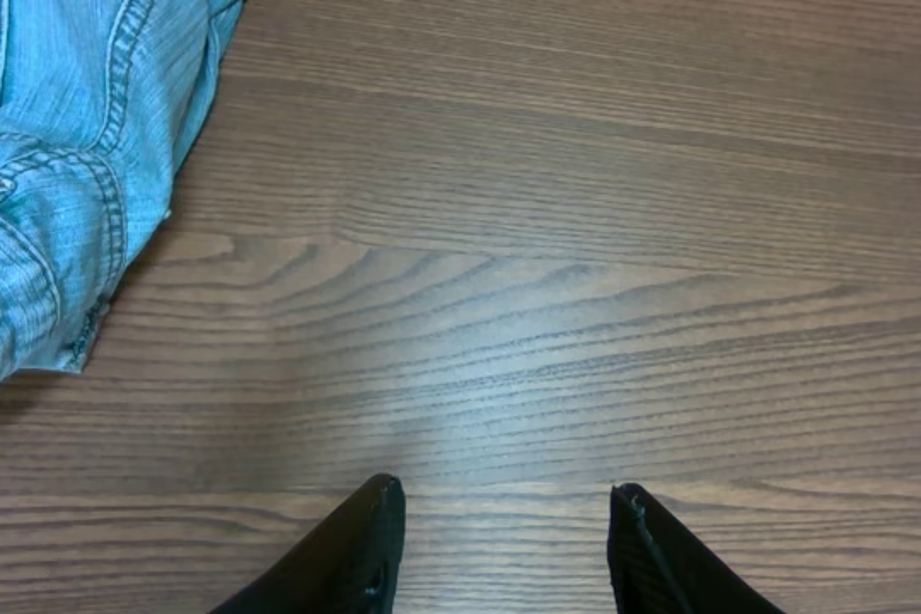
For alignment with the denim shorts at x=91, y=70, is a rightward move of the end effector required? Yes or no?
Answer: No.
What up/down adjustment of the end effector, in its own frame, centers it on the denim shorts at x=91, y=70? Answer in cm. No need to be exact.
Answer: It's 6 cm up.
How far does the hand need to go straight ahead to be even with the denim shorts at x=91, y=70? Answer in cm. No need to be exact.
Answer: 18 cm from the fingertips.
